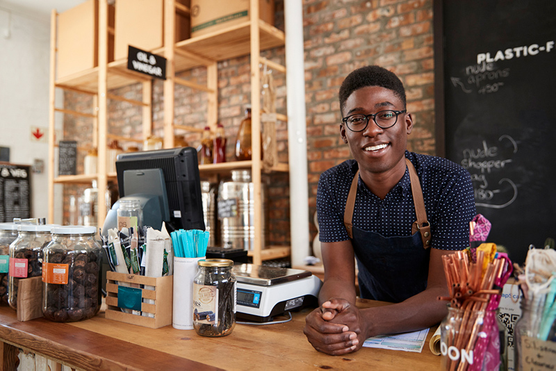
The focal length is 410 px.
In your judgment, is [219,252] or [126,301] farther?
[219,252]

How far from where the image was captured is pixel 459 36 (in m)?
2.25

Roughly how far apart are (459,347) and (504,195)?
173 centimetres

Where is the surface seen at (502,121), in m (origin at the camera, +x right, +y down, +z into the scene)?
(1.16, -0.33, 2.14)

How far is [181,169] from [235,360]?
2.57 feet

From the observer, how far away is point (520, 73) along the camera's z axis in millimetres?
2100

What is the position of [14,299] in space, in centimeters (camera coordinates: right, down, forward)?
(-82, 35, 129)

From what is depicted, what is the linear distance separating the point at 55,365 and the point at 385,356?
2.80 ft

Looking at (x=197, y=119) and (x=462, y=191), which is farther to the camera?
(x=197, y=119)

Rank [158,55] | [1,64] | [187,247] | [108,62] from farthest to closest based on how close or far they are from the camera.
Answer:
[1,64]
[108,62]
[158,55]
[187,247]

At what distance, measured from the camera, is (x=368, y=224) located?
149cm

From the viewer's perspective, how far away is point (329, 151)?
2811mm

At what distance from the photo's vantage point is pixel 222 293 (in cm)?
103

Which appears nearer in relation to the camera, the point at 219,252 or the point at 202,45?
the point at 219,252

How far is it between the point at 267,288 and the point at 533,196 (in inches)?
62.8

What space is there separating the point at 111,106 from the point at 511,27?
11.6 feet

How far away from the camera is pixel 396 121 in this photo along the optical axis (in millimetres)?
1335

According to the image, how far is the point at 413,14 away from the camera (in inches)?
98.7

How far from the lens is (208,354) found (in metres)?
0.90

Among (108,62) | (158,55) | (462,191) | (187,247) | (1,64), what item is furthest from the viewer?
(1,64)

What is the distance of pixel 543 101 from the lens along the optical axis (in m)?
2.05

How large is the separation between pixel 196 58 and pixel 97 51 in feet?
3.19

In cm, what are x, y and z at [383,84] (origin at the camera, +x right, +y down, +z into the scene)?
(34, -33, 134)
